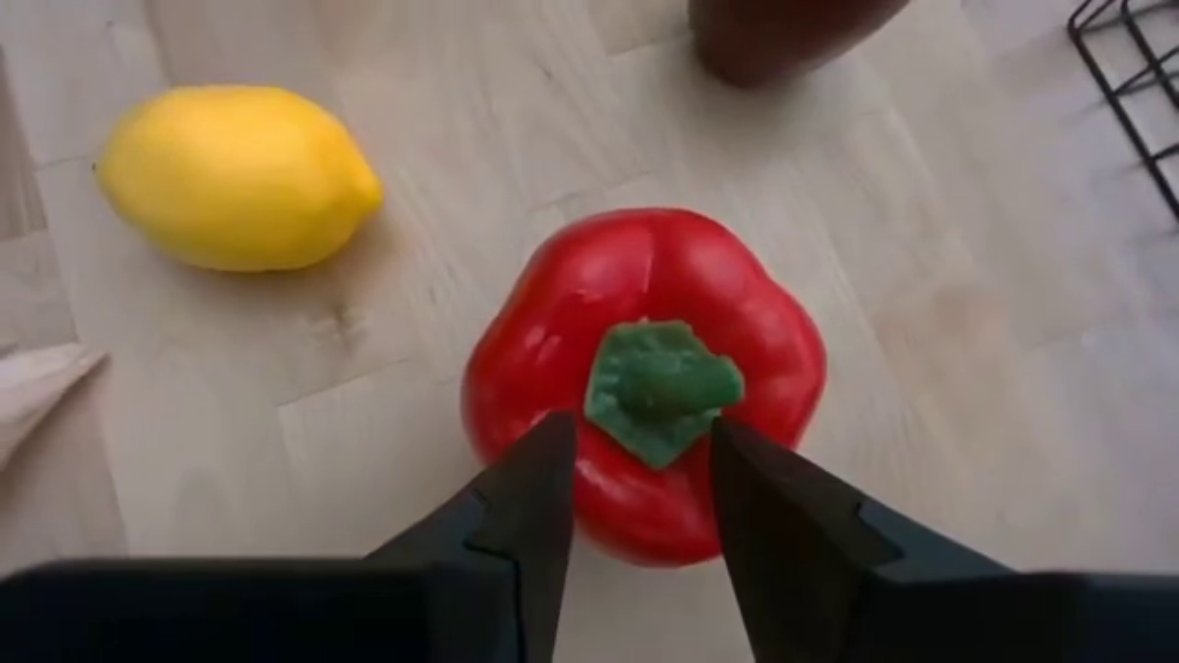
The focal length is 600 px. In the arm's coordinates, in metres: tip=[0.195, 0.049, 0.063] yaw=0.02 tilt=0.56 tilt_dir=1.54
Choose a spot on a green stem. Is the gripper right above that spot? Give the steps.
Green stem: at (658, 383)
Spot straight below the gripper: (647, 436)
Error right in the picture ≈ 0.001 m
Error up in the picture ≈ 0.010 m
Picture right, in the arm's axes = (cos(yaw), sin(yaw)) = (cos(0.02), sin(0.02)) = (1.000, 0.020)
Picture up, in the arm's axes = (-sin(yaw), cos(yaw)) = (-0.020, 1.000)
Move = error right × picture right + error up × picture up = 0.001 × (1.000, 0.020) + 0.010 × (-0.020, 1.000) = (0.001, 0.010) m
Target = tip + move = (0.195, 0.049) + (0.001, 0.010) = (0.196, 0.059) m
Length of the move = √(0.001² + 0.010²) = 0.010 m
Lined up (within 0.02 m)? 0.010 < 0.02, so yes
